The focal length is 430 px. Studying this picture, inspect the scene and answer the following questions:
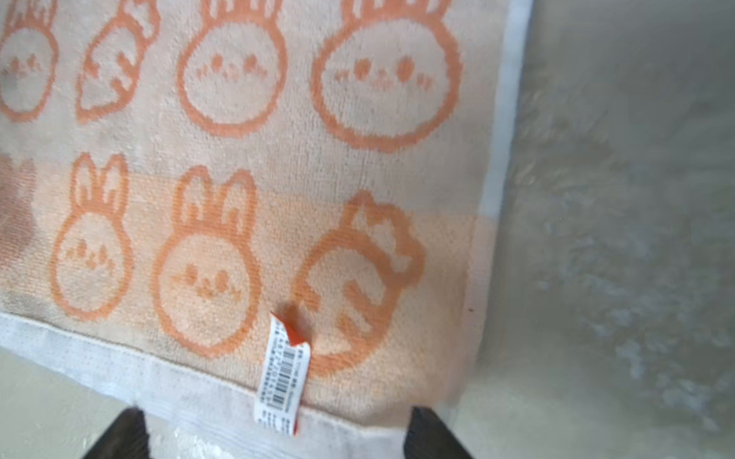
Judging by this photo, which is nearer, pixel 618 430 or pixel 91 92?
pixel 618 430

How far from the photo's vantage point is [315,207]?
15.7 centimetres

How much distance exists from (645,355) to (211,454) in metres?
0.15

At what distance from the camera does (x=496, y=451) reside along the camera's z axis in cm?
14.9

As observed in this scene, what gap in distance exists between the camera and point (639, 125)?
14.1 cm

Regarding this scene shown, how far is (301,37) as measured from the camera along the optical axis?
15.7 centimetres

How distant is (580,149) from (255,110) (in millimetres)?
109

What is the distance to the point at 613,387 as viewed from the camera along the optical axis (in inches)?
5.66

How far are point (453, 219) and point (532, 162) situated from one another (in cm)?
2.8

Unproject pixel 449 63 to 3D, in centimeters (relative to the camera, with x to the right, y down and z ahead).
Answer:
(2.6, -5.3, 14.9)

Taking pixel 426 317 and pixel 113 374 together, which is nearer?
pixel 426 317

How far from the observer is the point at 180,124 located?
6.56 inches

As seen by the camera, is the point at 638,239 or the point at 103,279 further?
the point at 103,279

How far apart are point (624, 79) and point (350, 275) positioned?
0.326 ft

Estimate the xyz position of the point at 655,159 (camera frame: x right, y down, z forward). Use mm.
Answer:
(79, -20, 141)

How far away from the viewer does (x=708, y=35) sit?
0.454 feet

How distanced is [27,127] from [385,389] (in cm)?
20.1

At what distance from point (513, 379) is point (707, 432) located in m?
0.05

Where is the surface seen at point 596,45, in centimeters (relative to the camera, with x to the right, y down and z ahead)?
(6.6, -5.3, 14.3)

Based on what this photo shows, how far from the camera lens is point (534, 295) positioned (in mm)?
147

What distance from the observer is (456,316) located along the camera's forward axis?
0.15 m
